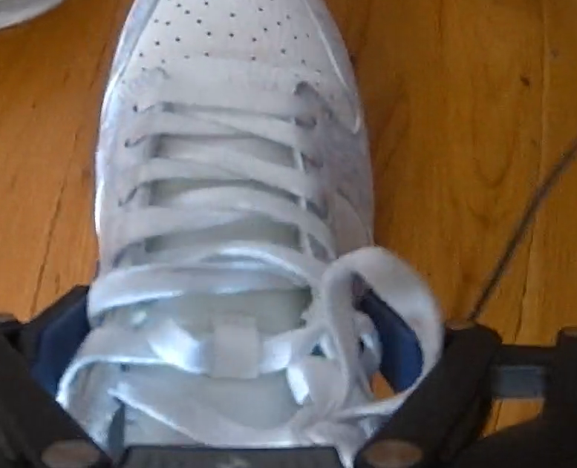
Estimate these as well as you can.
please estimate depth for the point at (x=538, y=271)
A rough figure will do. Say it as you would aloud. twenty-three centimetres
By what amount is the point at (x=29, y=112) deeper than the point at (x=457, y=412)? A rough figure will do. Say it as you would aloud. thirteen centimetres
Find the depth of the point at (x=390, y=214). A rough figure will do. Say it as you would aloud. twenty-two centimetres
Would you say the point at (x=506, y=302) sits under 50 centimetres away from the camera? yes
When you look at this picture and think about how far things are from the camera, which would you say is nearer, the point at (x=569, y=41) or the point at (x=39, y=236)? the point at (x=39, y=236)
Based on this photo, what's the distance between the point at (x=506, y=302) and the point at (x=390, y=214)? A rough figure will do. Say it as you would aloud. seven centimetres
Distance, the point at (x=569, y=41) to the point at (x=538, y=271)? A rough figure will do. Say it as you would aloud. eleven centimetres
